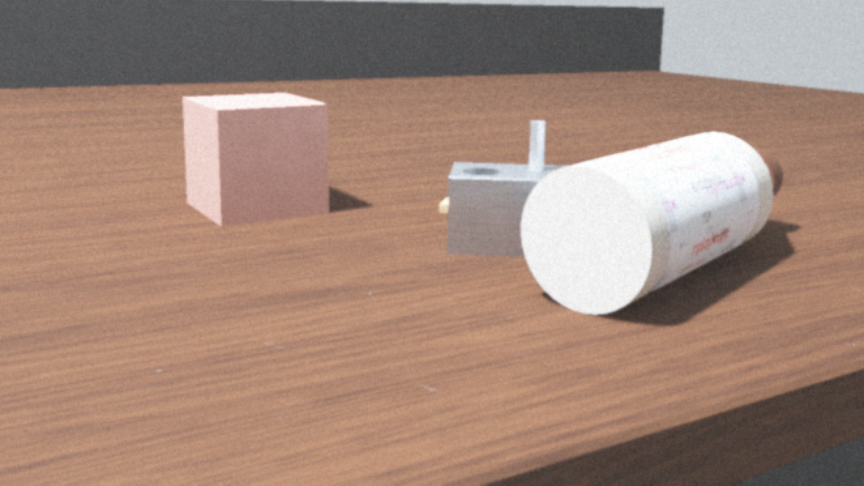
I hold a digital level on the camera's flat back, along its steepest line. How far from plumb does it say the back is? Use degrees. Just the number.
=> 16
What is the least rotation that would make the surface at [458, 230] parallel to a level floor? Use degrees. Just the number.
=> 90
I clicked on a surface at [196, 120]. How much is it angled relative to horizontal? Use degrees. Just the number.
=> 90
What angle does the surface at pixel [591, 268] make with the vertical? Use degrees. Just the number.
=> 0
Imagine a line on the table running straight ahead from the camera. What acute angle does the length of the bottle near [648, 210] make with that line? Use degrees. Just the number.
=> 41
